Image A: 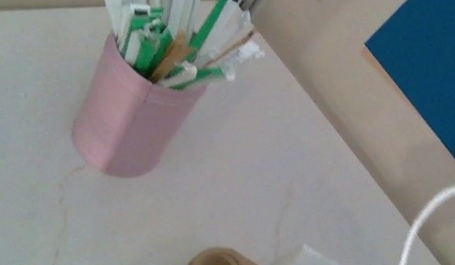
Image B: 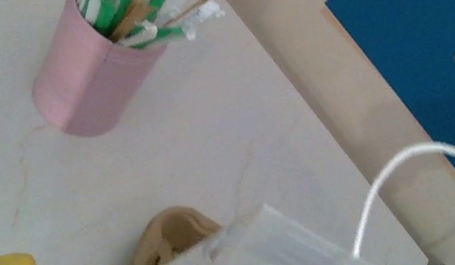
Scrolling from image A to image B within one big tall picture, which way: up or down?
Down
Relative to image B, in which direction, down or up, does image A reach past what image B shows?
Up
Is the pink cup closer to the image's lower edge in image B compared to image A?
No
